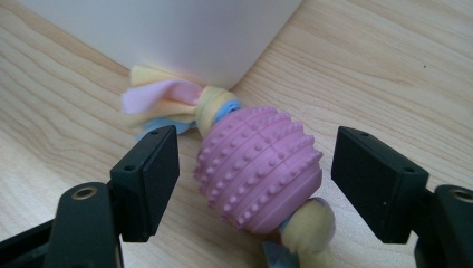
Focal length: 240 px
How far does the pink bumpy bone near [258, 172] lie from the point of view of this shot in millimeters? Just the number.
91
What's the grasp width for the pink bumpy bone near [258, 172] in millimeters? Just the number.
43
